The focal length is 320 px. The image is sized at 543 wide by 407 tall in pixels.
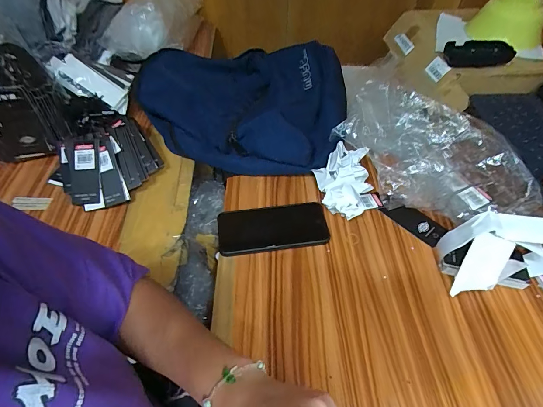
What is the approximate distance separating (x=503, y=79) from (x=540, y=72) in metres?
0.074

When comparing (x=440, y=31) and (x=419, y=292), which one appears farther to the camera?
(x=440, y=31)

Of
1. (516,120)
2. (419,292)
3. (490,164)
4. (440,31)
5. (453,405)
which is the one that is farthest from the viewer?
(440,31)

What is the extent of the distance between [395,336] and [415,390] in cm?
6.2

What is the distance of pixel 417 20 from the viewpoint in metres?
0.679

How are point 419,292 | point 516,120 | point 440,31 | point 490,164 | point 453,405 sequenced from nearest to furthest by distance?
1. point 453,405
2. point 490,164
3. point 419,292
4. point 516,120
5. point 440,31

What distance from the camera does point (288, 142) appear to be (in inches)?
21.47

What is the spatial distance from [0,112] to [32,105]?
4.7 centimetres

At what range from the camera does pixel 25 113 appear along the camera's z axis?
0.532 m

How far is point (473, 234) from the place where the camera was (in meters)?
0.417

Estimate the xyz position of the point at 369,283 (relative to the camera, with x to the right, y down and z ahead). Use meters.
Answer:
(0.141, 0.115, 0.457)

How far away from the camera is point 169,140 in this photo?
637 millimetres

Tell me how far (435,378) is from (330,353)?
4.93 inches

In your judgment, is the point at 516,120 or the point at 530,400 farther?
the point at 516,120

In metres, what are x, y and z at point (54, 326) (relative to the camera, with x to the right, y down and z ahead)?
(-0.148, 0.084, 0.217)

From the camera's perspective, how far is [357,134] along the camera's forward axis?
21.00 inches

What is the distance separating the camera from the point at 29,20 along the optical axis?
1.976ft

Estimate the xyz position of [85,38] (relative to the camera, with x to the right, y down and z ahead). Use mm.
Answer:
(-454, -403, 774)

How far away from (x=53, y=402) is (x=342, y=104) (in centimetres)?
62.4

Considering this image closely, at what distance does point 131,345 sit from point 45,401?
0.124m

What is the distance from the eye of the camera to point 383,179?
486mm

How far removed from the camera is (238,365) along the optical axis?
0.843 feet
